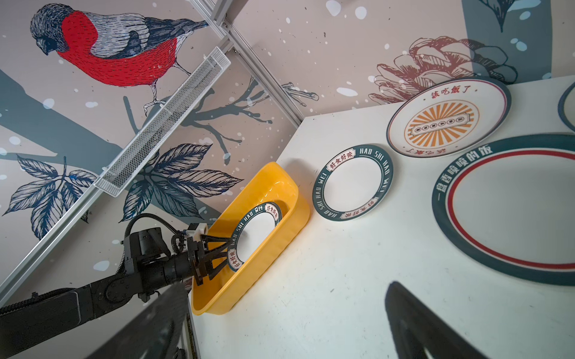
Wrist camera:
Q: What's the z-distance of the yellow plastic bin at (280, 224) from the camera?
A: 411 millimeters.
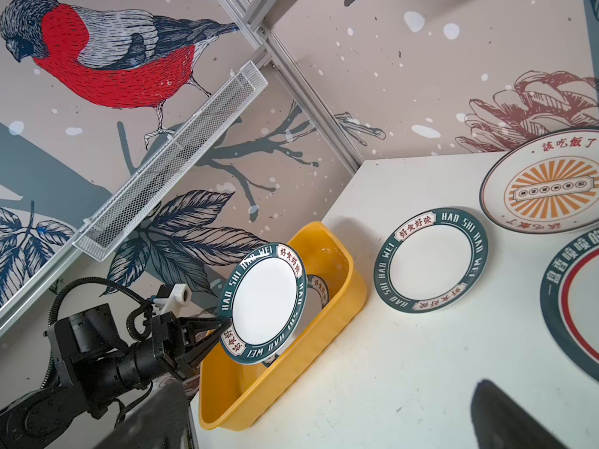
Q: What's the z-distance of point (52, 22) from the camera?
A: 557 millimeters.
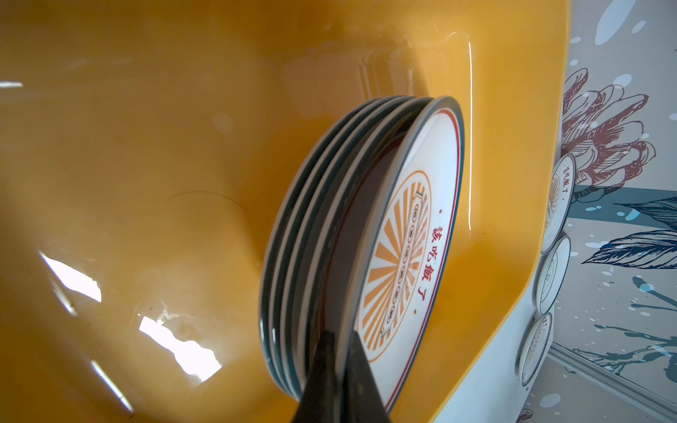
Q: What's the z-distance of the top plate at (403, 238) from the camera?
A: 154 millimeters.
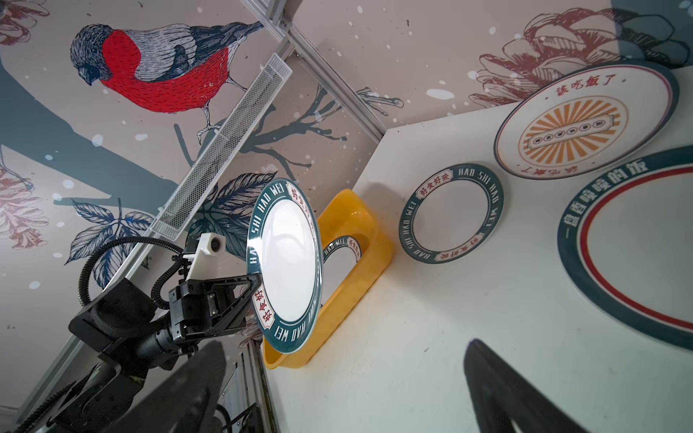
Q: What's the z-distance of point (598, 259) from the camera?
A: 243 millimeters.
